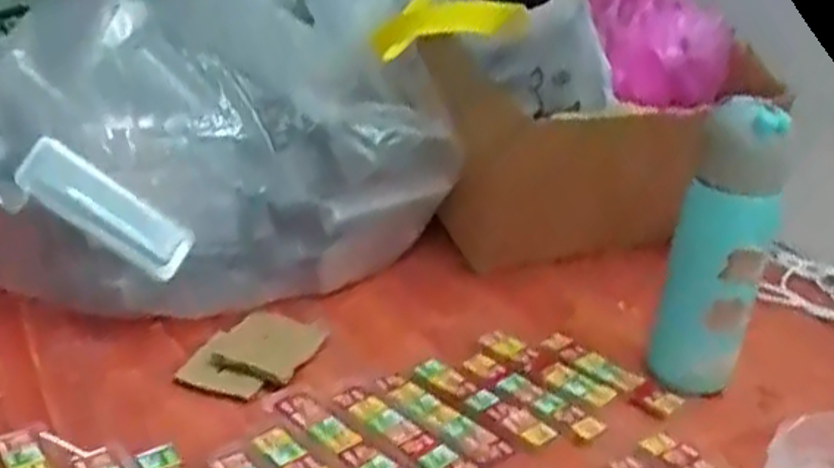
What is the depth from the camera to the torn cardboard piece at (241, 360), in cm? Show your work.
Opposite edges: (199, 390), (317, 322)
Physical size across the line of sight ≈ 10.5 cm
Apparent size = √((317 − 199)² + (390 − 322)²) = 136 px
Focal length ≈ 970 px
Distance from the camera = focal length × physical size ÷ apparent size = 970 × 10.5 ÷ 136 = 74.9 cm
